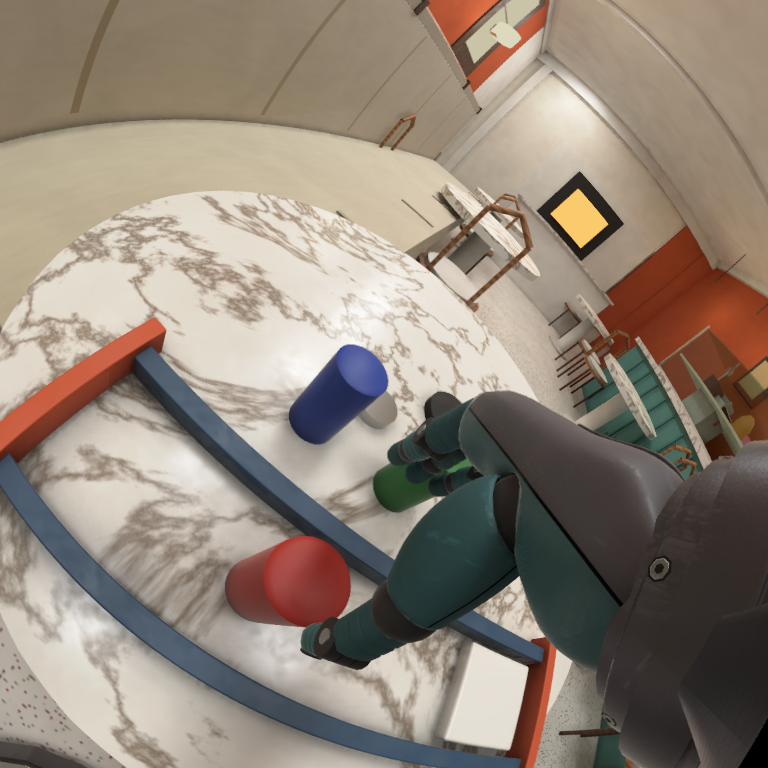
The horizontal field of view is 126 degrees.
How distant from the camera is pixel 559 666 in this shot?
0.365 m

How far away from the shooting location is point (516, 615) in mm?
382

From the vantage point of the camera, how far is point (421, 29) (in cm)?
113.5

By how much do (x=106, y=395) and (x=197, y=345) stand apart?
113 mm

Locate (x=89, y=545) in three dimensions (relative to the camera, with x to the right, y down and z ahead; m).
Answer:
(-0.213, 0.117, 0.171)

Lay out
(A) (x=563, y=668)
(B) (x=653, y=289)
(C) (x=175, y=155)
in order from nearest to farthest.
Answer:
(A) (x=563, y=668) → (C) (x=175, y=155) → (B) (x=653, y=289)

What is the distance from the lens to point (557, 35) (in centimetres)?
278.6

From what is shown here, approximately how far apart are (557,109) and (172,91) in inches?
247.78

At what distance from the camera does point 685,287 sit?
15.544 feet

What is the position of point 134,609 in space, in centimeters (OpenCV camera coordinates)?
(-16.2, 14.6, 15.2)

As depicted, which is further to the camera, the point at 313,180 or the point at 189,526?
the point at 313,180

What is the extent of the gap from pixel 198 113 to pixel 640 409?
138.30 inches

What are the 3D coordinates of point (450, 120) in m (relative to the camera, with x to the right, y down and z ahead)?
(0.673, -2.666, 2.800)

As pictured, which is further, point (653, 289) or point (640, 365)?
point (653, 289)

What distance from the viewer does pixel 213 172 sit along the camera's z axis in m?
0.697

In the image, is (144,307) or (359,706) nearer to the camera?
(359,706)

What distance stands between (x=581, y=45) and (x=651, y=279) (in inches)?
167.64

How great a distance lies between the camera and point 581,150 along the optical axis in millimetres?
4390

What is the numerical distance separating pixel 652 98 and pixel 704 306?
138.91 inches

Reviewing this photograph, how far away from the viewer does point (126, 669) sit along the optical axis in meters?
0.135

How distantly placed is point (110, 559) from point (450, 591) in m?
0.250

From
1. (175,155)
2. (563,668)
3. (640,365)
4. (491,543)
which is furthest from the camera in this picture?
(640,365)

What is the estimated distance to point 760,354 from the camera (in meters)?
2.619
